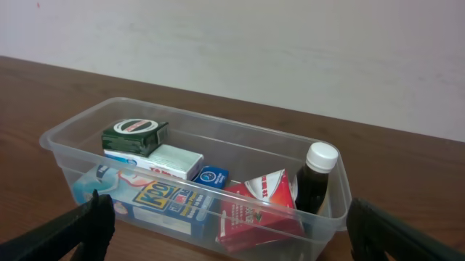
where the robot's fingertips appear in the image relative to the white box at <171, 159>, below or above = below
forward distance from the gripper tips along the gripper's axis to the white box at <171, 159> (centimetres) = 18
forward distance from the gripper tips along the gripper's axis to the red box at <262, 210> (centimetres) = 8
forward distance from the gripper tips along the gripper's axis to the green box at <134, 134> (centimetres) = 19
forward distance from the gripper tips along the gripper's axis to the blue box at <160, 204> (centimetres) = 11
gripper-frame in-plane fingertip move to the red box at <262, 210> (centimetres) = right by 3 / down by 8
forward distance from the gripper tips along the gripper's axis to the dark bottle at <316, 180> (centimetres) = 14
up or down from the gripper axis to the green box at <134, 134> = down
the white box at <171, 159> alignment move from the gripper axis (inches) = left by 3 / down by 3
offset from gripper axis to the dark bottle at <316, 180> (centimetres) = right by 9 / down by 8
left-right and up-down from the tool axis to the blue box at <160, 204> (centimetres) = left by 7 / down by 9
